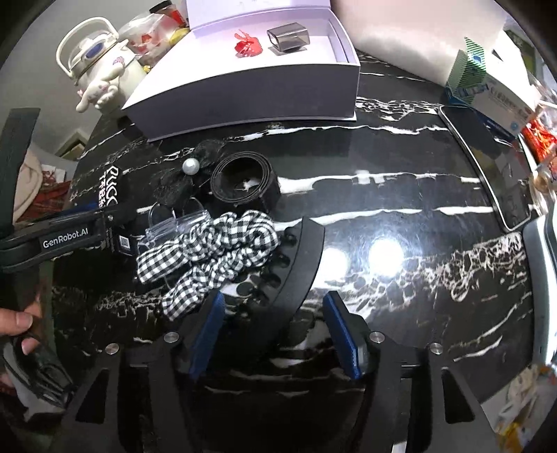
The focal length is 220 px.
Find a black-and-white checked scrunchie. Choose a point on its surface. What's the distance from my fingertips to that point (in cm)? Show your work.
Where the fingertips would meet: at (276, 297), depth ≈ 12.9 cm
Black-and-white checked scrunchie: at (227, 244), depth ≈ 12.3 cm
Ahead = object depth − fingertip depth = 12.3 − 12.9 = -0.6 cm
Right of the fingertips ≈ -2.9 cm
Down from the fingertips ≈ -3.3 cm
Distance = √(ahead² + right² + down²) = √((-0.6)² + (-2.9)² + (-3.3)²) = 4.4 cm
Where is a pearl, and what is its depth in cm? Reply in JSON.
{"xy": [190, 167], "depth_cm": 12.8}
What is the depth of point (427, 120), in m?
0.150
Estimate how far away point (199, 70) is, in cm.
23.0
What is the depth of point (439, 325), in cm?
10.5
